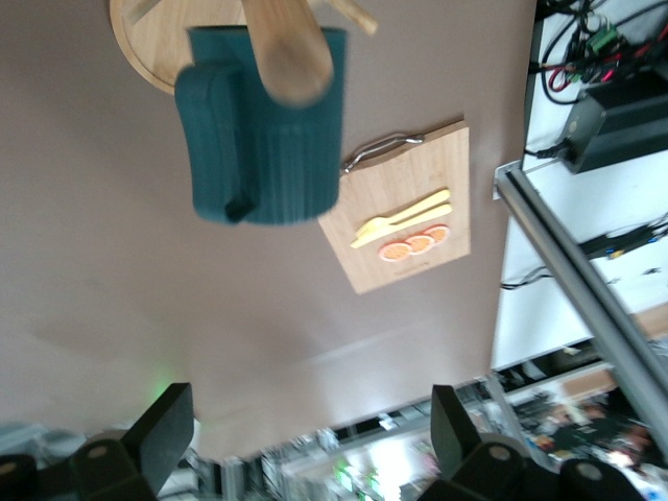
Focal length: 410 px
[request] How much distance separates the camera from the surface at column 93, row 252? No need to be exact.
[reply] 0.57 m
[request] Find the cup. Give the pixel, then the depth in metres.
[reply] column 265, row 137, 0.20 m
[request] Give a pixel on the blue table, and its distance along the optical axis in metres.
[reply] I can't answer that: there isn't a blue table in the photo.
[request] So how far away from us is the surface at column 124, row 73 in this picture? No need to be exact.
[reply] 0.39 m
